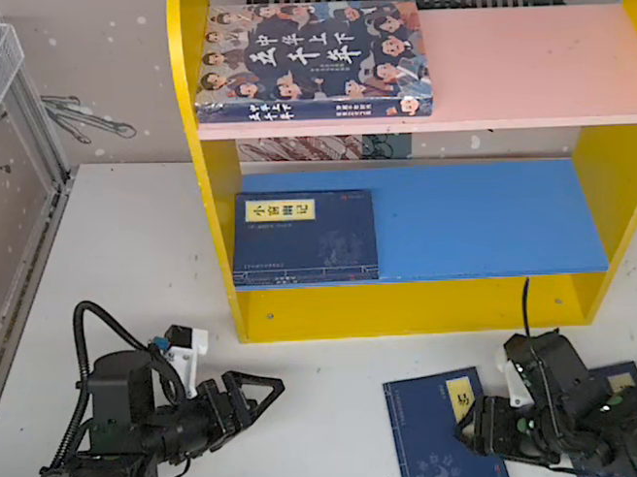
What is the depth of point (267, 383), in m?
0.827
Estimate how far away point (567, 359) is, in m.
0.722
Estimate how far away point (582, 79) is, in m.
0.770
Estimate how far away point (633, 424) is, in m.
0.635
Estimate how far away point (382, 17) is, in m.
0.781
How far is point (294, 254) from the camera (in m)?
0.906
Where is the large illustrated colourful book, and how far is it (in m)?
(264, 60), 0.731 m
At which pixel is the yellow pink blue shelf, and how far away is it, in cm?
(464, 246), 92.3 cm
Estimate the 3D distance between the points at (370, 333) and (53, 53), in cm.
64.7
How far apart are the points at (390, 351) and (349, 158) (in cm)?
38.9
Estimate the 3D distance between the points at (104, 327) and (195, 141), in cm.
25.0
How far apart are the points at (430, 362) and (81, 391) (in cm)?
47.4
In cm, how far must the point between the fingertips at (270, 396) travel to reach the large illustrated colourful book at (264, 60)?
40.3
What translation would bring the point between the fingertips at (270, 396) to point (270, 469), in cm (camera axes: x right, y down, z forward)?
-0.3, 9.8, 2.2
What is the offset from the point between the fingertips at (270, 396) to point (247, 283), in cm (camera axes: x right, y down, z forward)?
-3.3, -13.6, 2.7
